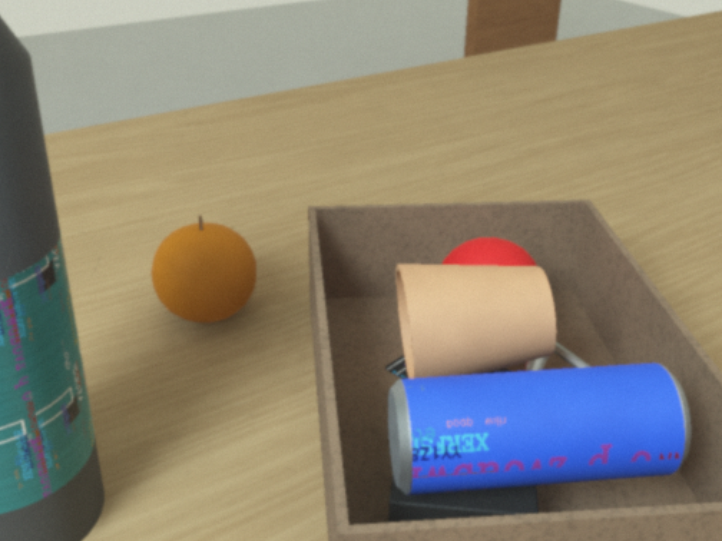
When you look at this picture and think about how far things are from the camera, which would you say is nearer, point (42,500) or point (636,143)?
The nearer one is point (42,500).
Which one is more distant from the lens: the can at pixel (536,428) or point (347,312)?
Point (347,312), it's more distant.
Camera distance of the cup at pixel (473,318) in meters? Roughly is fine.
Somewhere near 0.44 meters.
